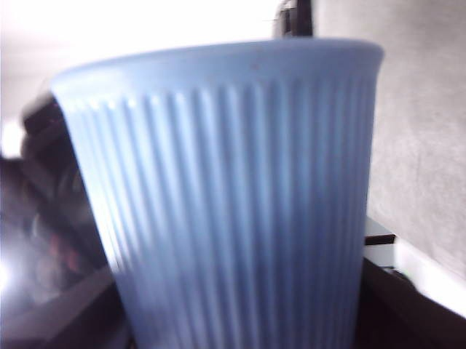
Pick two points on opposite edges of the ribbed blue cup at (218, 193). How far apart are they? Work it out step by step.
Physical size ≈ 6.4 cm
Endpoints: (88, 193), (365, 193)
Apparent size = 365 - 88 = 277 px
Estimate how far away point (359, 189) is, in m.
0.07
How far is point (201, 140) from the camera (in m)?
0.06
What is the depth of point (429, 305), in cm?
8.0
